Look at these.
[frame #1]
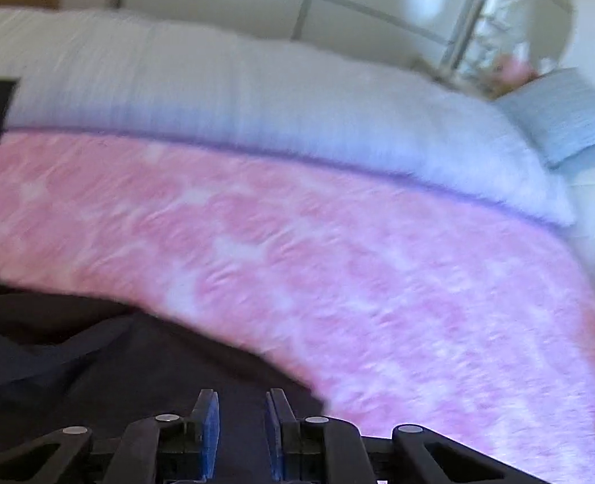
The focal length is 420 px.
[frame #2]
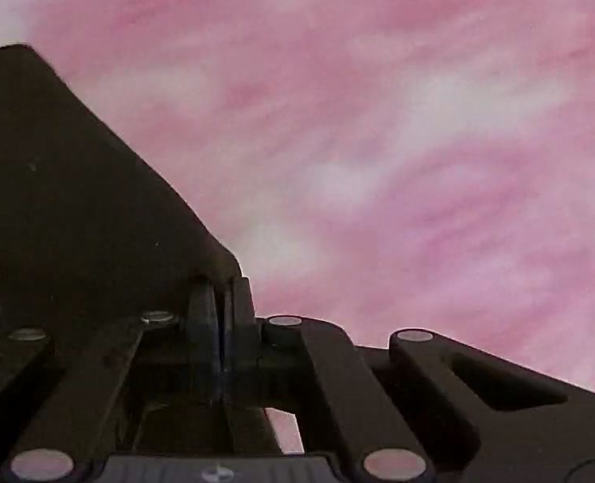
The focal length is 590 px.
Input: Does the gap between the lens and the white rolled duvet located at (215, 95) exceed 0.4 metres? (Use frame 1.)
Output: yes
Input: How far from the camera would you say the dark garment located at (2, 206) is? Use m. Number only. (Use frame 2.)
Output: 0.143
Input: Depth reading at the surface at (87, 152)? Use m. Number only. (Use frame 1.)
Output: 0.672
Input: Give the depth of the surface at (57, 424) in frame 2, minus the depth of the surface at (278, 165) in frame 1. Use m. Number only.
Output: -0.734
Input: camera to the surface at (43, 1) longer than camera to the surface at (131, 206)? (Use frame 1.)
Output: yes
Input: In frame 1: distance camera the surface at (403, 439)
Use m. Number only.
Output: 0.085
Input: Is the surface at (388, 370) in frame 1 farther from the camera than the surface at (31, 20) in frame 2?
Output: yes
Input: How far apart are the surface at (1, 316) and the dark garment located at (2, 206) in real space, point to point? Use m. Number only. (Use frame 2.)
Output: 0.030
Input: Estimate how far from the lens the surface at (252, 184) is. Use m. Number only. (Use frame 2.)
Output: 0.185
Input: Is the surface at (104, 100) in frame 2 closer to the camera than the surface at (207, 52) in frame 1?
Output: yes
